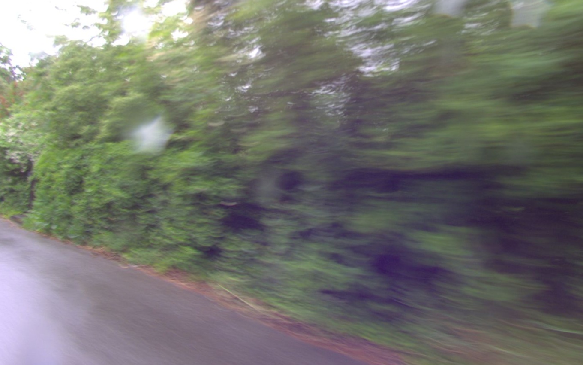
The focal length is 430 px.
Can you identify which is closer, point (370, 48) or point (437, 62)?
point (437, 62)

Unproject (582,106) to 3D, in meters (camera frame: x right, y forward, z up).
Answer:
(1.73, 2.46, 0.44)

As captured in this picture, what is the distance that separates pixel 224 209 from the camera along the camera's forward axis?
532 cm

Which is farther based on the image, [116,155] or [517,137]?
[116,155]

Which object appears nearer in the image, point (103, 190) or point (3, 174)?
point (103, 190)

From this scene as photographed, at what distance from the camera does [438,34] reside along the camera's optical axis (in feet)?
8.87

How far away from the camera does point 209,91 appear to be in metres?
5.69

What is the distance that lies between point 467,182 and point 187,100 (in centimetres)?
483

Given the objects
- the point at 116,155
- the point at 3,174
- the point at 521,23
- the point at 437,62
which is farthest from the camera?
the point at 3,174

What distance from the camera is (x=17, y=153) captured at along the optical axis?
1234 cm

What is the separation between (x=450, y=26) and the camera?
8.09ft

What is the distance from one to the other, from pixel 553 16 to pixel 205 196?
4.28m

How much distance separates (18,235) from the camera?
9509 mm

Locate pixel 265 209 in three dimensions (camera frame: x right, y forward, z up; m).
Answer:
(-0.31, 5.33, -0.32)

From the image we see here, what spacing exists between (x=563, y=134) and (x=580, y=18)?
761 millimetres

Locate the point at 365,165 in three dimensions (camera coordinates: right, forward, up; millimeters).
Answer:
(657, 3737, 150)

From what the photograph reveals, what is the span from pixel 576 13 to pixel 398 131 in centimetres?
137

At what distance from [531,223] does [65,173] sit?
8624 millimetres

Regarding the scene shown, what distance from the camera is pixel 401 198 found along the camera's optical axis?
3.58 m

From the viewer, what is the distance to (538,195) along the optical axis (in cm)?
285

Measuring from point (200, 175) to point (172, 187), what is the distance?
0.74 m

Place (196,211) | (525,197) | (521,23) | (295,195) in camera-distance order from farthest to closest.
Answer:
(196,211)
(295,195)
(525,197)
(521,23)

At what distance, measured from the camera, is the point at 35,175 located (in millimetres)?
11187
